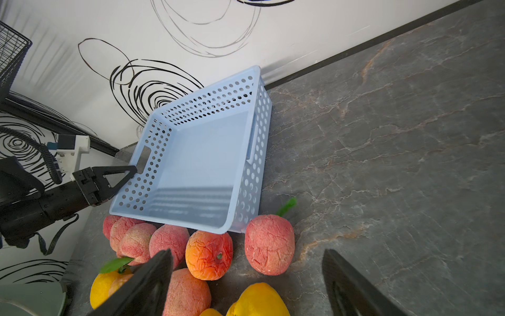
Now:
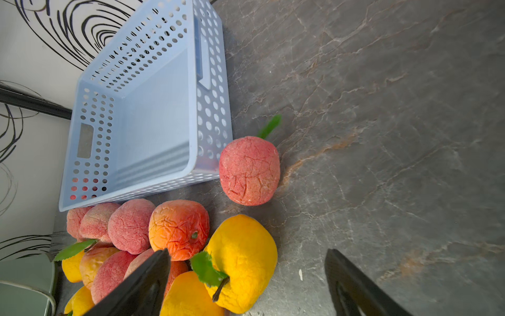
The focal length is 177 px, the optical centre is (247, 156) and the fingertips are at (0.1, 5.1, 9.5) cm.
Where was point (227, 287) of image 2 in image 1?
out of view
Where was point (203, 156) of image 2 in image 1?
[235, 219]
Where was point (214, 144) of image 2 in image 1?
[245, 208]
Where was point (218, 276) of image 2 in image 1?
out of view
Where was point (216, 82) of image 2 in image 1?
[257, 156]
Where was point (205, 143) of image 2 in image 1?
[238, 208]
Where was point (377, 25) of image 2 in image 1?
[378, 145]
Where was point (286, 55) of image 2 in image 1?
[308, 150]
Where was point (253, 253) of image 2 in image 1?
out of view
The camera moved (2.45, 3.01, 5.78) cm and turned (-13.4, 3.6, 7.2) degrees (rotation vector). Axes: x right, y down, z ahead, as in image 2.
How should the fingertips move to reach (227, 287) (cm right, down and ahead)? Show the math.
Match in image 1: out of view, so can't triangulate
Depth ≈ 14.3 cm
Right of the camera ≈ -1.6 cm
Down from the camera ≈ 9.9 cm
From the fingertips = (right, down, depth) − fingertips = (-1.6, 9.9, 14.3) − (0.1, 5.1, 9.5) = (-1.7, 4.8, 4.8) cm
Is that point where the fingertips would close? no
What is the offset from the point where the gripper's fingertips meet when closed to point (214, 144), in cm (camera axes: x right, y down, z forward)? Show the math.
Match in image 1: (245, 208)
Lens distortion: small, but non-square pixels can throw off triangulation
Depth ≈ 18.6 cm
Right of the camera = (x − centre x) × depth ÷ focal length = (214 − 247) × 18.6 ÷ 177 = -3.5 cm
Down from the camera = (y − centre y) × depth ÷ focal length = (144 − 156) × 18.6 ÷ 177 = -1.3 cm
From the fingertips = (right, down, depth) − fingertips = (-3.5, -1.3, 18.6) − (0.1, 5.1, 9.5) = (-3.6, -6.4, 9.1) cm
Is that point where the fingertips would close? no
